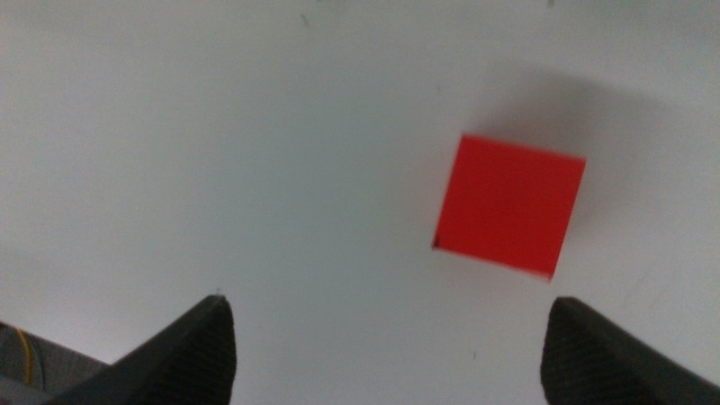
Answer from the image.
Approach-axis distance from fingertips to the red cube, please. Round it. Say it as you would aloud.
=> Nine centimetres
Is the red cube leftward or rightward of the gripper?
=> Right
